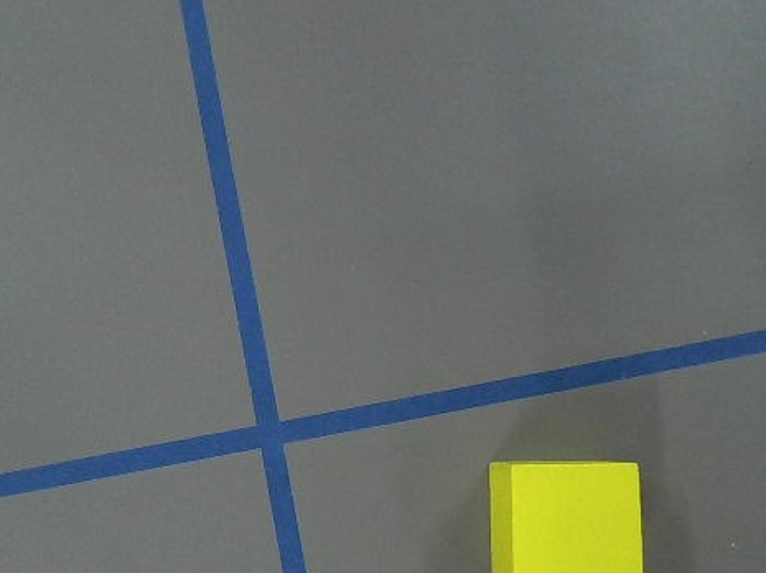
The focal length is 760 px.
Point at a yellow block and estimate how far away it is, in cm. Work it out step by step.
Location: (565, 519)
Edge pixels: (491, 531), (639, 528)
Size in the image = √((639 - 491)² + (531 - 528)²) = 148 px
True size ≈ 6.0 cm
Distance from the camera = focal length · true size / size in the image = 760 · 6.0 / 148 = 30.8 cm
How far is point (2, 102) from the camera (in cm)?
33.8
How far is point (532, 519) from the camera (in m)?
0.288
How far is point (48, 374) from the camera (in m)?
0.333
